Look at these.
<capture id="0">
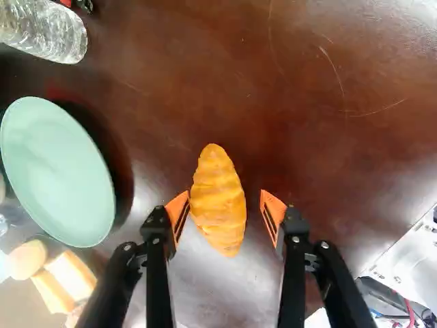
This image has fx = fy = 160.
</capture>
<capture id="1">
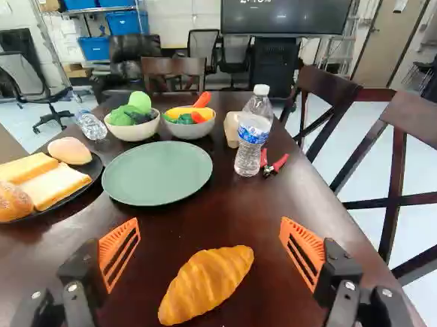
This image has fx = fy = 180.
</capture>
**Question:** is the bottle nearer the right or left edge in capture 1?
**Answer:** left

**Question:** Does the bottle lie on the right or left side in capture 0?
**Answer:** left

